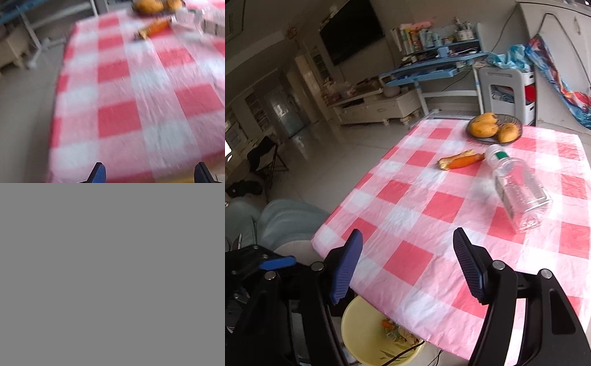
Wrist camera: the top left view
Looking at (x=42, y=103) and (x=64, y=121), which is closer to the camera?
(x=64, y=121)

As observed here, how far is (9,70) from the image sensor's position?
1577 mm

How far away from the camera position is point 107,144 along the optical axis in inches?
8.74

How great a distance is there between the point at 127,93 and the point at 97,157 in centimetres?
11.0

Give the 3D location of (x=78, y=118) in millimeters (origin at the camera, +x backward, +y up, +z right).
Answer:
(-268, -37, -50)

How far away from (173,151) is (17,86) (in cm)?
137.4

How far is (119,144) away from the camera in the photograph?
8.52 inches

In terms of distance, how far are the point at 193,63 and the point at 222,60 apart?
5.3cm

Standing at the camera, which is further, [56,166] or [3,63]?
[3,63]

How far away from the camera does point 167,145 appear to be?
7.79 inches

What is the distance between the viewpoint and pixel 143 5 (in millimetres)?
456

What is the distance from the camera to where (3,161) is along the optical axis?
0.838 m

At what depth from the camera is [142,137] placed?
8.47 inches

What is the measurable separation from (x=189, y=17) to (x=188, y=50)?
0.094 meters

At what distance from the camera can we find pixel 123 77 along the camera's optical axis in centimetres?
30.8

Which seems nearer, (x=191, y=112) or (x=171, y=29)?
(x=191, y=112)

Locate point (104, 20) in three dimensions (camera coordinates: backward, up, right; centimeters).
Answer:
(-51.6, 20.6, -3.0)

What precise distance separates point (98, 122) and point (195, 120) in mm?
128

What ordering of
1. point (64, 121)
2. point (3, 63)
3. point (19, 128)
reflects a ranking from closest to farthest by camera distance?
point (64, 121), point (19, 128), point (3, 63)

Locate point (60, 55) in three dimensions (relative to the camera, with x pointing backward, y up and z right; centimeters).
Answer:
(-141.2, 29.0, -41.5)

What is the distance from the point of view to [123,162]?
0.649ft

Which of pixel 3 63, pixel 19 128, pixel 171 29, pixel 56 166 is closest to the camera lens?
pixel 56 166

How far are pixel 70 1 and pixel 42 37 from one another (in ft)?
1.549
